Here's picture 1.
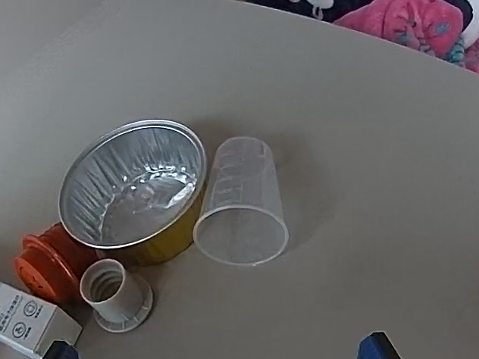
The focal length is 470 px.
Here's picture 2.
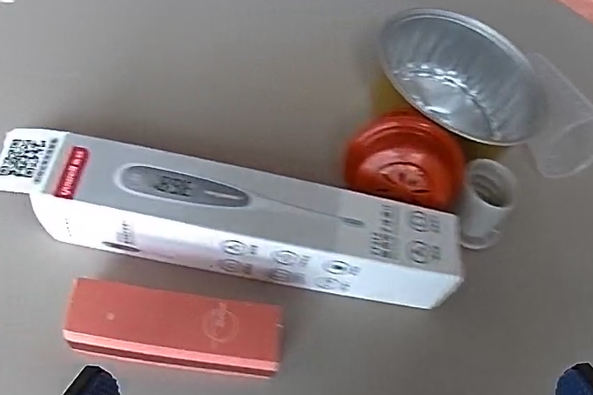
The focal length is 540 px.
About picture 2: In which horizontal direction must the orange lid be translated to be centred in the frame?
left
